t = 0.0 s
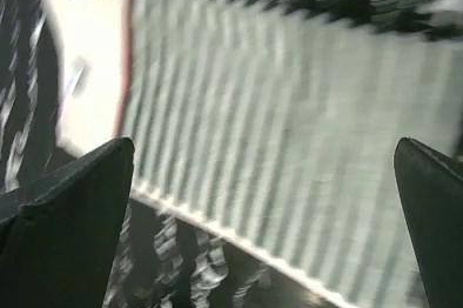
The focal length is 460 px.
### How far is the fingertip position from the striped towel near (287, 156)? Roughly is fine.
211mm.

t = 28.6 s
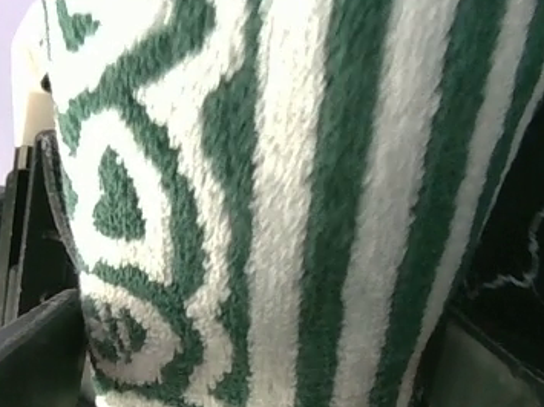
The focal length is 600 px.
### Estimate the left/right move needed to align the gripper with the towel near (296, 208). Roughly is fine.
8mm right.

